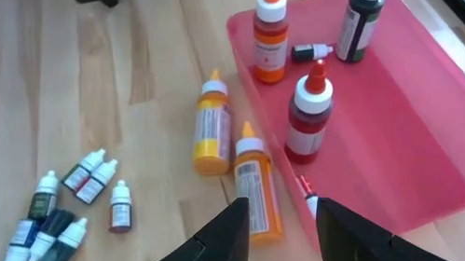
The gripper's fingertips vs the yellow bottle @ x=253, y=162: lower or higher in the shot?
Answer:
lower
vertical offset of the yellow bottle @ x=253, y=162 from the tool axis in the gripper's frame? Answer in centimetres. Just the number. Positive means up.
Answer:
-3.8
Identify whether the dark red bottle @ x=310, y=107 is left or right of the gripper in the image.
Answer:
right
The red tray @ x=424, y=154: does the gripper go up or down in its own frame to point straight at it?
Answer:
down
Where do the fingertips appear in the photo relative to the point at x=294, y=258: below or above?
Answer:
above
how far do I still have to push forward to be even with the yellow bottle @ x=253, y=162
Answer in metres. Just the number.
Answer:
0.155
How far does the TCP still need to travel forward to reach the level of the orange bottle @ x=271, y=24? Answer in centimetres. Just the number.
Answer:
21.2
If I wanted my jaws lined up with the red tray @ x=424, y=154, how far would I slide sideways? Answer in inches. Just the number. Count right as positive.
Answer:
6.1
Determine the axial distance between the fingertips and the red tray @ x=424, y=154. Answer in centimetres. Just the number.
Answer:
19.5
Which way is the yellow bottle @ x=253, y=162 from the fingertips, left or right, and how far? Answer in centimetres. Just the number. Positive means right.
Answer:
-1.8
